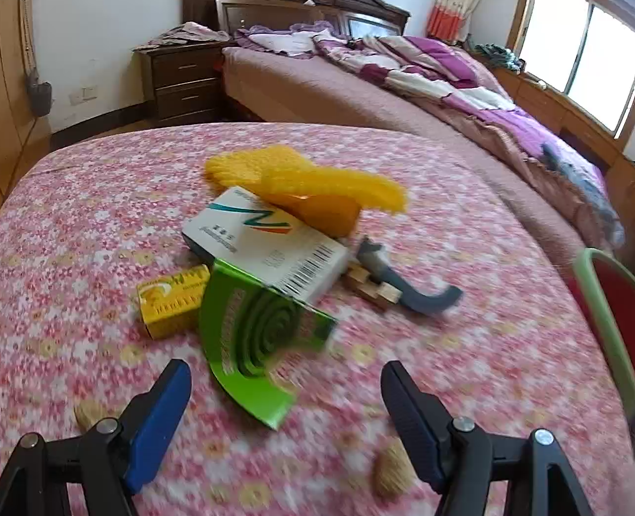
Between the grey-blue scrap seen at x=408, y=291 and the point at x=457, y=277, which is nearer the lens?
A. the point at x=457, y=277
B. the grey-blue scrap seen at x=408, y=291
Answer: B
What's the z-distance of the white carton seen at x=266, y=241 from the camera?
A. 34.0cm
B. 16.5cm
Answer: B
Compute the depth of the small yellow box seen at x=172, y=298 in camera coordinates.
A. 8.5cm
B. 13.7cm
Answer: B
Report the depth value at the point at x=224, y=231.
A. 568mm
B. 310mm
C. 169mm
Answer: C
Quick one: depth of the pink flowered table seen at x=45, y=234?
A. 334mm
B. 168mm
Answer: B
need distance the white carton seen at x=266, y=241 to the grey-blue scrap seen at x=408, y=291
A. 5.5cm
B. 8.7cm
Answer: B
